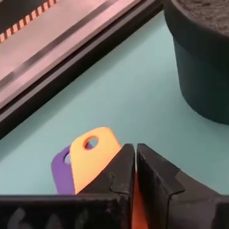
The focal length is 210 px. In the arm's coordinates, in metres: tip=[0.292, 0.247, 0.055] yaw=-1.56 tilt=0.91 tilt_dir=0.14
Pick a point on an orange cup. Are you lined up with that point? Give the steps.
Orange cup: at (91, 158)
Spot straight below the gripper: (142, 179)
Error right in the picture ≈ -0.025 m
Error up in the picture ≈ 0.000 m
Picture right, in the arm's axes = (cos(yaw), sin(yaw)) = (cos(-1.56), sin(-1.56)) = (0.011, -1.000)
Picture up, in the arm's axes = (-sin(yaw), cos(yaw)) = (1.000, 0.011)
Move = error right * picture right + error up * picture up = -0.025 * (0.011, -1.000) + 0.000 * (1.000, 0.011) = (0.000, 0.025) m
New position = tip + move = (0.292, 0.247) + (0.000, 0.025) = (0.292, 0.272) m
Length of the move = sqrt(0.000^2 + 0.025^2) = 0.025 m
Lined up (within 0.02 m)? 0.025 >= 0.02, so no
